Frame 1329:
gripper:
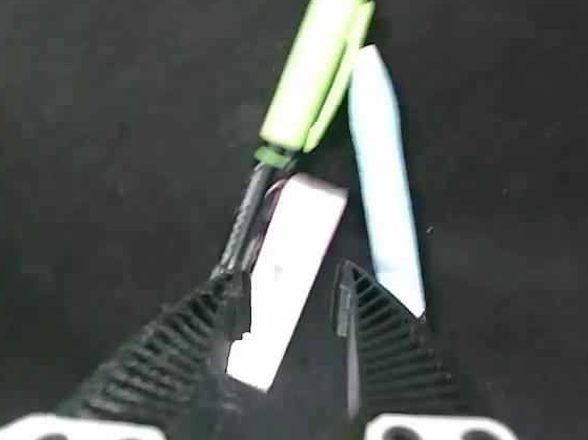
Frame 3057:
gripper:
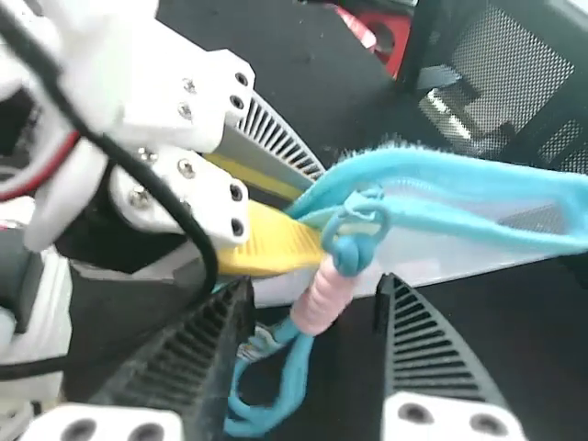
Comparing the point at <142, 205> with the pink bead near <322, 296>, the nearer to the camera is the point at <142, 205>.
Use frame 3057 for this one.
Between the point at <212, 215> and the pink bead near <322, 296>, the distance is 70 mm.
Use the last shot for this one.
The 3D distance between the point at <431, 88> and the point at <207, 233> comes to 537 mm.
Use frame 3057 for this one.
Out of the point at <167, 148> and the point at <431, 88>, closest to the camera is the point at <167, 148>.
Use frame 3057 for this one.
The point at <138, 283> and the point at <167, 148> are 214 mm apart.
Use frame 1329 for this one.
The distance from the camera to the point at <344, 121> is 133 mm.
